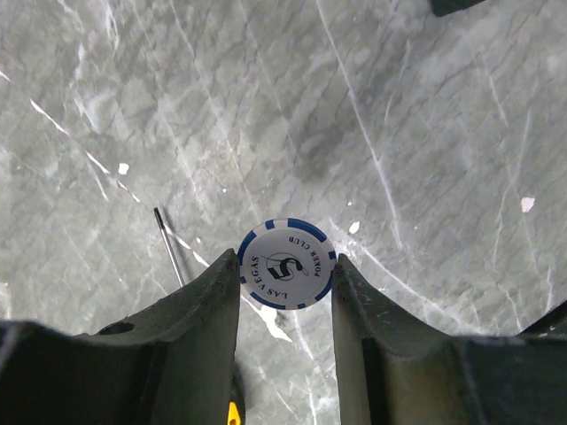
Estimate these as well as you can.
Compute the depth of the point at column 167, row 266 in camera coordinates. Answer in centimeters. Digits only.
24.8

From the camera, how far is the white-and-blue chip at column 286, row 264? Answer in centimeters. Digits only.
14.9

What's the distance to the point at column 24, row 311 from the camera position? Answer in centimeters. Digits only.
26.1

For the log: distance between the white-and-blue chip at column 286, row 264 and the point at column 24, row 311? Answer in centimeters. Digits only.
21.1

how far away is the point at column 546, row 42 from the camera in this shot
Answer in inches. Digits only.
7.9

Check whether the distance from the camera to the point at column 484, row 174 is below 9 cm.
no

